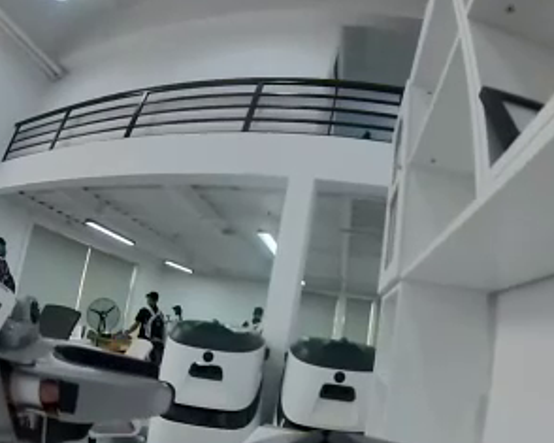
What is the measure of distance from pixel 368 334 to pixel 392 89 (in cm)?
401.3

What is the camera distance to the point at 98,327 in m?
5.617

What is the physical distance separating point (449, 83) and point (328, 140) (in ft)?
7.115

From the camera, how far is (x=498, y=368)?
17.73 inches

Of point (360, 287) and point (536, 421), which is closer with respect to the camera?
point (536, 421)

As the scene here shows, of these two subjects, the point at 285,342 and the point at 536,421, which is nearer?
the point at 536,421

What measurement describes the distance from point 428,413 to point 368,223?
10.017 feet

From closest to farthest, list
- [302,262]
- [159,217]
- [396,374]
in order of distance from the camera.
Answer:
[396,374], [302,262], [159,217]

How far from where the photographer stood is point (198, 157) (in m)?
2.813

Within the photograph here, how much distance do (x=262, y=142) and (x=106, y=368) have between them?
8.656ft

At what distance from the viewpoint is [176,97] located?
3535 millimetres

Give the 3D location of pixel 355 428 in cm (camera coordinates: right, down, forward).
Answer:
(32.4, 91.8, 100.1)

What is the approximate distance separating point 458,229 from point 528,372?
0.363 m

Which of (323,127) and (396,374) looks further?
(323,127)

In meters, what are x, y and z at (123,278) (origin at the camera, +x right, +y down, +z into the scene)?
(-3.574, 1.155, 6.258)

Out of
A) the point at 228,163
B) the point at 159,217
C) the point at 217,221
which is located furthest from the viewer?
the point at 159,217

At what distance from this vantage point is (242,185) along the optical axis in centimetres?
285.4

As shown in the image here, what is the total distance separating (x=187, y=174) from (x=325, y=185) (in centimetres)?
131.3

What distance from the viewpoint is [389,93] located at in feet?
9.779

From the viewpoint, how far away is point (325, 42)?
12.151ft

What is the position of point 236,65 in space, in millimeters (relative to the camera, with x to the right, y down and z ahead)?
(-577, -2081, 3754)

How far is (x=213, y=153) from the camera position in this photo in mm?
2788

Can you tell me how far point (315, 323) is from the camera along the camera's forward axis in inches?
195.24
